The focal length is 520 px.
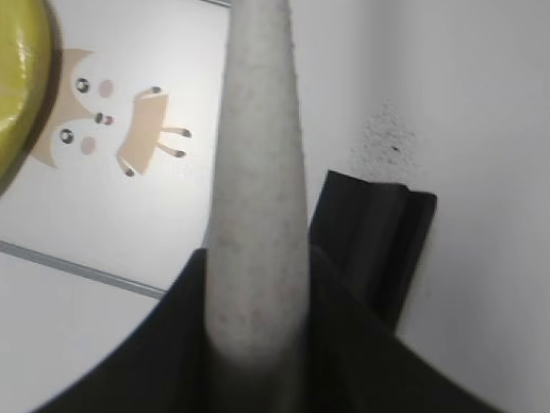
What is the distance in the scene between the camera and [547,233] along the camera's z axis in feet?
1.21

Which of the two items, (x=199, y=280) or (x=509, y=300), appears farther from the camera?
(x=509, y=300)

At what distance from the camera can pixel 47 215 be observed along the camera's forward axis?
14.94 inches

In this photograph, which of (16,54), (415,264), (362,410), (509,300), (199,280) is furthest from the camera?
(509,300)

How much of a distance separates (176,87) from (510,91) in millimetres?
233

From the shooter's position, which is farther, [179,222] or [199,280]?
[179,222]

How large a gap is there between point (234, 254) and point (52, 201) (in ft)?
1.10

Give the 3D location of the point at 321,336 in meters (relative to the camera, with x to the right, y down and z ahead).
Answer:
(0.007, 0.021, 0.085)

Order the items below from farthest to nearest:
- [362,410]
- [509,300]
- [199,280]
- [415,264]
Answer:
[509,300] → [415,264] → [199,280] → [362,410]

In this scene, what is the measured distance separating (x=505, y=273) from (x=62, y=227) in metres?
0.32

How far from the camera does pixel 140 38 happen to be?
36.8 centimetres

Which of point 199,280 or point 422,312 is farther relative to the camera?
point 422,312

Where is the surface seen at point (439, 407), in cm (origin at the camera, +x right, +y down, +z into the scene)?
(2.0, 2.4, 6.5)

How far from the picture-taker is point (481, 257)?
0.37 metres

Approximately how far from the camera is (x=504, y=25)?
360mm

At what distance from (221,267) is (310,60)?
12.14 inches

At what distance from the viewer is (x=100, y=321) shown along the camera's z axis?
38.7 centimetres

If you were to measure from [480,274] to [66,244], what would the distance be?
296 mm

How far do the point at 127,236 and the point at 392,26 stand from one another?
241 millimetres

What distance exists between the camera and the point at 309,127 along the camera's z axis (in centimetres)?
37.2

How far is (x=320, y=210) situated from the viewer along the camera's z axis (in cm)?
37.0

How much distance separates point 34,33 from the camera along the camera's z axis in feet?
1.14

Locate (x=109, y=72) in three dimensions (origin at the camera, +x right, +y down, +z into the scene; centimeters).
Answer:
(-12.0, -9.6, 37.0)
